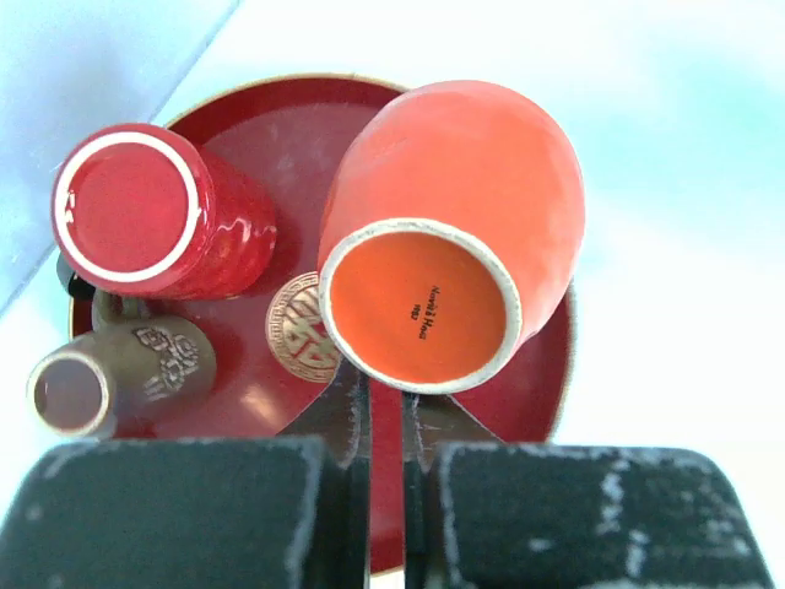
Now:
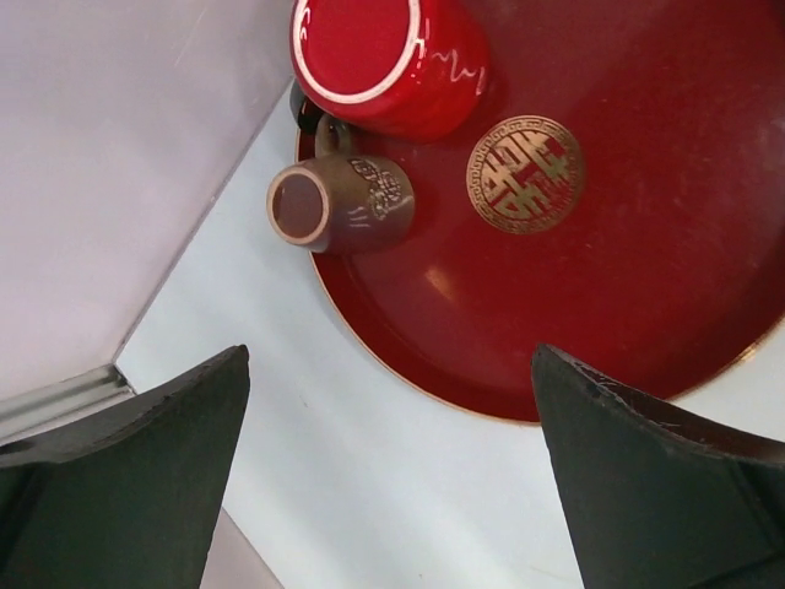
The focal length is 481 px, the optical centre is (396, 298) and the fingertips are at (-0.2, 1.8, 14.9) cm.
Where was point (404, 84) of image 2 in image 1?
[191, 255]
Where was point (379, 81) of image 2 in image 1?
[163, 257]
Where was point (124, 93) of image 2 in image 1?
out of view
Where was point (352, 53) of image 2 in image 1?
[129, 231]
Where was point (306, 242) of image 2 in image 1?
[82, 433]
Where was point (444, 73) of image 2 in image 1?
[232, 240]
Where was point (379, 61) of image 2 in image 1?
[161, 237]
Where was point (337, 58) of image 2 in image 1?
[112, 237]
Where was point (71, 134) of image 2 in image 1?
out of view
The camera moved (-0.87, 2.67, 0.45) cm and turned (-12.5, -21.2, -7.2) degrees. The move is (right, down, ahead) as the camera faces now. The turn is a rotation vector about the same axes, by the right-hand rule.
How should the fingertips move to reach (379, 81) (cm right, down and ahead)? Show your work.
Match in image 1: (163, 257)
Lens distortion: small
Corrected for the turn = (163, 257) rotated by (12.5, 21.2, 7.2) degrees = (364, 139)
Parallax in y = 139 - 81 = 58 px
Pixels from centre = 139 - 298 = -159 px
Depth = (focal length · move down - pixels from centre · move ahead) / parallax = (481 · 2.67 - (-159) · 0.45) / 58 = (1284.27 - (-71.55)) / 58 = 1355.82 / 58 = 23.4 cm
Right of the camera = (x - centre x) · depth / focal length = (379 - 396) · 23.4 / 481 = -0.8 cm
Down from the camera = (y - centre y) · depth / focal length = (81 - 298) · 23.4 / 481 = -10.6 cm
Offset = (right, down, depth) - fingertips = (-0.8, -10.6, 23.4) - (-0.2, 1.8, 14.9) = (-0.6, -12.4, 8.5) cm
Between the fingers? no
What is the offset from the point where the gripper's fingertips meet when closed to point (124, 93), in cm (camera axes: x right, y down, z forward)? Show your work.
Match in image 1: out of view, so can't triangulate
Depth by eye ≈ 27.3 cm
Right of the camera ≈ -15.7 cm
Down from the camera ≈ -11.8 cm
Offset = (right, down, depth) - fingertips = (-15.7, -11.8, 27.3) - (-0.2, 1.8, 14.9) = (-15.5, -13.6, 12.4) cm
Between the fingers? no
